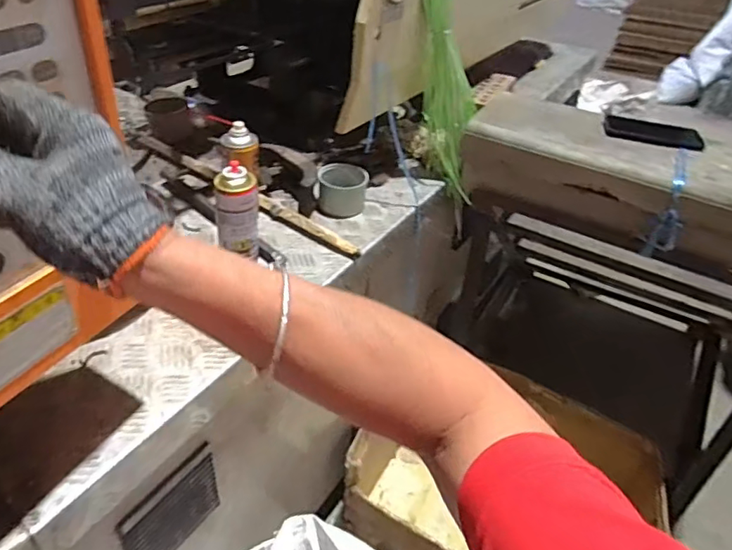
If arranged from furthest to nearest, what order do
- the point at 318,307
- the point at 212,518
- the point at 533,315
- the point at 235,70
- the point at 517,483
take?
the point at 533,315, the point at 235,70, the point at 212,518, the point at 318,307, the point at 517,483

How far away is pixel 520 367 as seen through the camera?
2.31 meters

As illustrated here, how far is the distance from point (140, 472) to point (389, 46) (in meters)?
0.76

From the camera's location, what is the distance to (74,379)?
69.2cm

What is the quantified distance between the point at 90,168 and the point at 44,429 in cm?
52.5

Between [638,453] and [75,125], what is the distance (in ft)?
4.71

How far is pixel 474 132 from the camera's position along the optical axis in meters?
1.11

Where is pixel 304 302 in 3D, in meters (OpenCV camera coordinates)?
(-0.035, 0.014, 0.301)

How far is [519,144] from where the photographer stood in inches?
40.70

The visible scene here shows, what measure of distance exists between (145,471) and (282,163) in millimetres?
604

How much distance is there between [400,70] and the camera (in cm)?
101.8

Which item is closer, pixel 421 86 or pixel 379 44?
pixel 379 44

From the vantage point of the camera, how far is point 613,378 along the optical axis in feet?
7.28

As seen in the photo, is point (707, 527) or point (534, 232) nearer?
point (534, 232)

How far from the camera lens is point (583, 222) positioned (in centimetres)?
114.5

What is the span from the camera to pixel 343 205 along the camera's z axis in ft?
3.45

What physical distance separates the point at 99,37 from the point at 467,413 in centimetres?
39.1

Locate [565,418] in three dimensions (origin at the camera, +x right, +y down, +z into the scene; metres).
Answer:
(0.482, 0.342, 1.437)

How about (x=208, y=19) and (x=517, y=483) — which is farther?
(x=208, y=19)

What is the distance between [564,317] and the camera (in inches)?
89.01

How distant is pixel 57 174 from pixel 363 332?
177mm

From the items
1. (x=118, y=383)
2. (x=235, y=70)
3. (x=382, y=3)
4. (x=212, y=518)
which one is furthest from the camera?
(x=235, y=70)

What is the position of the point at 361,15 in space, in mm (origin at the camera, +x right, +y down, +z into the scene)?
(-8, -418, 839)
